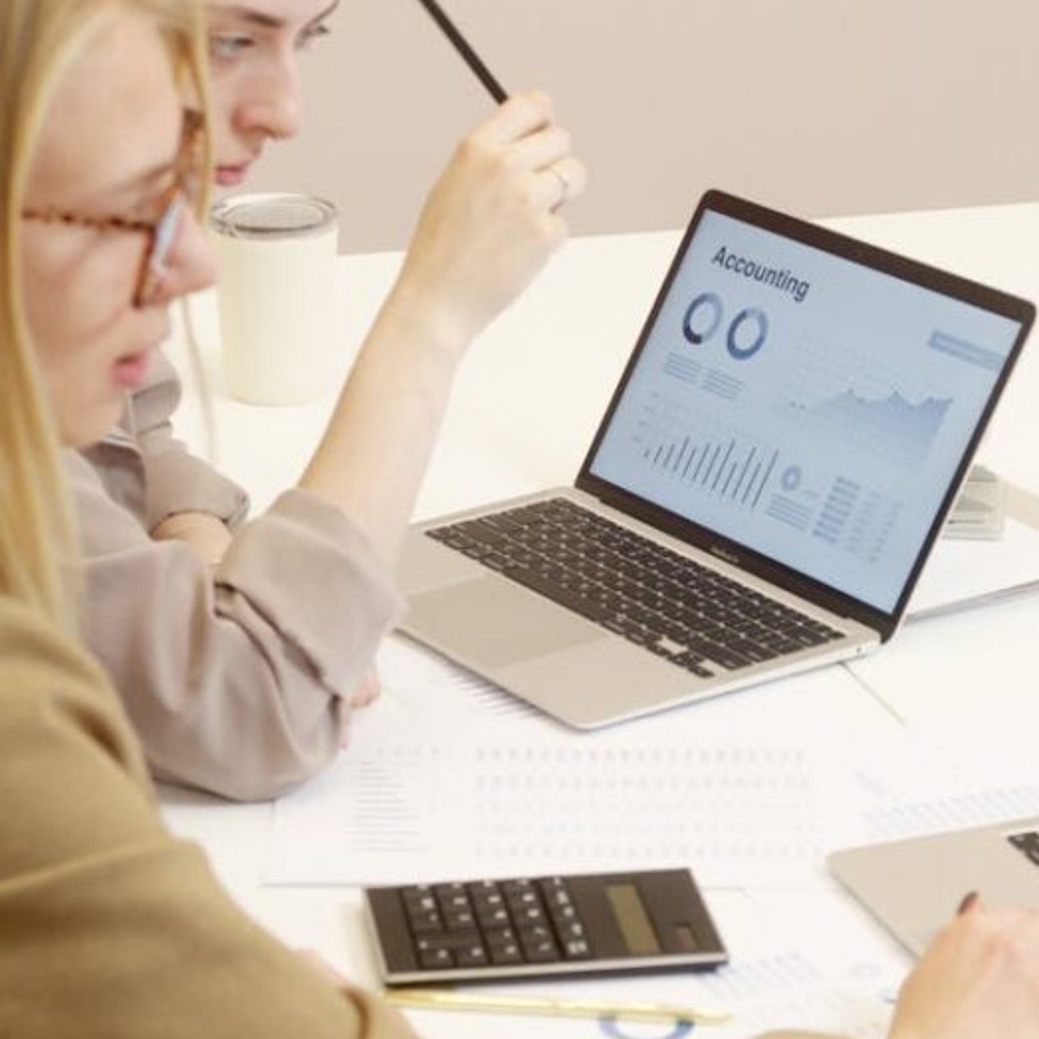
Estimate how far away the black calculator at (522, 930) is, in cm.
118.3
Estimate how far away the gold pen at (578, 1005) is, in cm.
113.6
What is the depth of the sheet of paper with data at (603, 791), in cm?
134.7
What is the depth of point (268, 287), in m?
1.844
